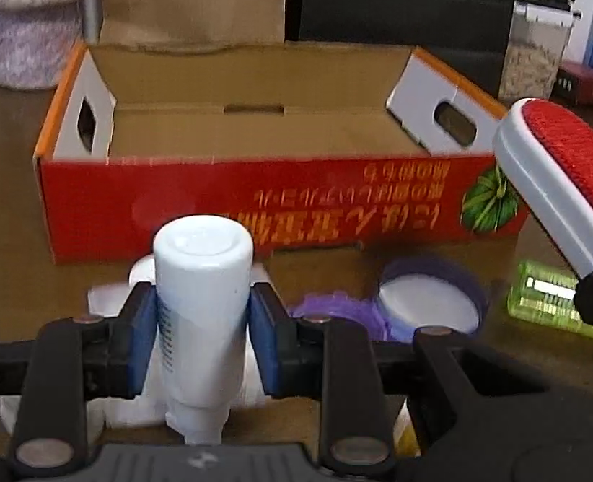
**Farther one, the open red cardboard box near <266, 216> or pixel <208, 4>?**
pixel <208, 4>

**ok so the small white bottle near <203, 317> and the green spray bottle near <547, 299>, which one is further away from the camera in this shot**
the green spray bottle

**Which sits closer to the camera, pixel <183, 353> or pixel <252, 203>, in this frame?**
pixel <183, 353>

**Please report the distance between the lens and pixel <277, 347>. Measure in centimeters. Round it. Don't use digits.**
eleven centimetres

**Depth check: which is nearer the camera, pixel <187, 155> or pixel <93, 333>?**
pixel <93, 333>

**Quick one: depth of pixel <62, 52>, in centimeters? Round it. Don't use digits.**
fifty centimetres

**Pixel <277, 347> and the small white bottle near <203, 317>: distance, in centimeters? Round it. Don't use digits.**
four centimetres

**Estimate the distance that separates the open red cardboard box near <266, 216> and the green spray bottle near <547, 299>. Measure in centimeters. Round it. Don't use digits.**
seventeen centimetres

